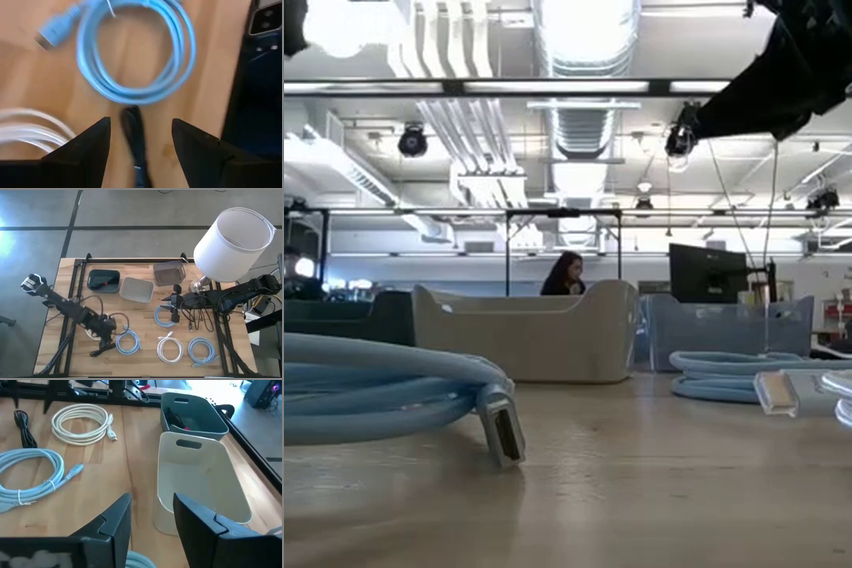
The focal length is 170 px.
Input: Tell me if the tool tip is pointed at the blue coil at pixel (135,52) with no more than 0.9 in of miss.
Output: no
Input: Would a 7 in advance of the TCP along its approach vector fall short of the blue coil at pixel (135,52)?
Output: no
